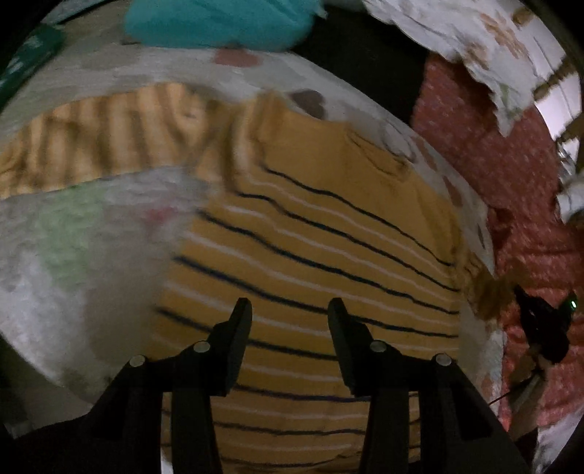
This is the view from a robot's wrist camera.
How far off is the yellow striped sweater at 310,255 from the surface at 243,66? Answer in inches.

It's about 12.9 inches.

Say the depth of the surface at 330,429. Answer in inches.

6.1 inches from the camera.

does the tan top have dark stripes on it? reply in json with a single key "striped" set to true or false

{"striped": true}

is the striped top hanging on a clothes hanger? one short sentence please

no, it's laid out flat.

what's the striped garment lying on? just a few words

on a patterned cloth

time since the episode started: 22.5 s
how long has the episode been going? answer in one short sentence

it's been going for 22.5 s.

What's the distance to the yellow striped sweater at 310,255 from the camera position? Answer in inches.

7.8 inches from the camera.

